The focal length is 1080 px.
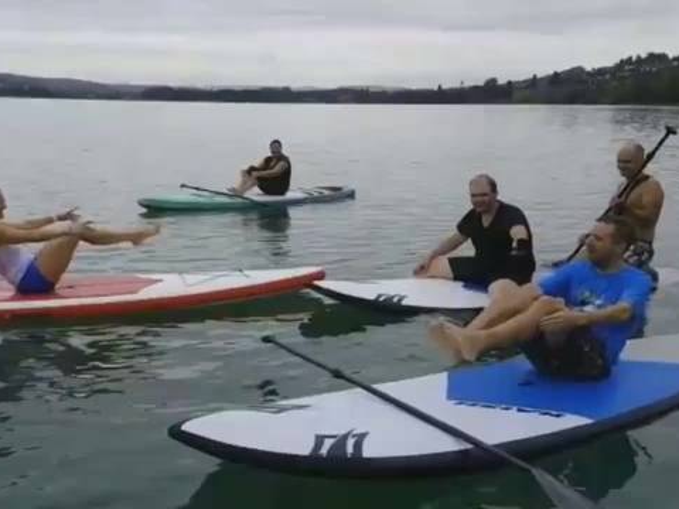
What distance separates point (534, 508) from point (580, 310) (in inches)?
66.2

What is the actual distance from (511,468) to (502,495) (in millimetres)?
251

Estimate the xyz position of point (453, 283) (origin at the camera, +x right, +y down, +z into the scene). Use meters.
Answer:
(1.21, 0.31, 11.56)

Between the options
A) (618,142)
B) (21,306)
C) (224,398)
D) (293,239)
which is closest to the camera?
(224,398)

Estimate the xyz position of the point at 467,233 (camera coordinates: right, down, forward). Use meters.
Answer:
(1.32, -0.21, 11.19)

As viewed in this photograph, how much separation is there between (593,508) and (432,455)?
3.17 feet

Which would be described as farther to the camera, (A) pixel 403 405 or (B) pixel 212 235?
(B) pixel 212 235

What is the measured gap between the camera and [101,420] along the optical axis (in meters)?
8.20

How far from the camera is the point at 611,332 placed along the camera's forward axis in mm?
7868

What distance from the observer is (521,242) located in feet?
35.0

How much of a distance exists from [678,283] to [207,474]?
866 centimetres

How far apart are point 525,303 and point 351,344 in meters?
3.28

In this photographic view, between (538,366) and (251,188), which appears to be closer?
(538,366)

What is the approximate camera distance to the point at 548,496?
6759mm

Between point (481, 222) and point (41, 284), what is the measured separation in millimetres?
4560

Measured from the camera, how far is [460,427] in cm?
689

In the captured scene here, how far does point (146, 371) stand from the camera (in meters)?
9.61

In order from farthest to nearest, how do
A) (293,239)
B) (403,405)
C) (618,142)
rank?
(618,142) → (293,239) → (403,405)

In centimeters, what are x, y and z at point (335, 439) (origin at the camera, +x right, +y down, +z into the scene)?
(-2, 112, 657)

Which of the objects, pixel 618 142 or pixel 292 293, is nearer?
pixel 292 293

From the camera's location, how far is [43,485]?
692 centimetres

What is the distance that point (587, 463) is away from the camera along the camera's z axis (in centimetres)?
730

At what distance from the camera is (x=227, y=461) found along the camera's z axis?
22.7 ft
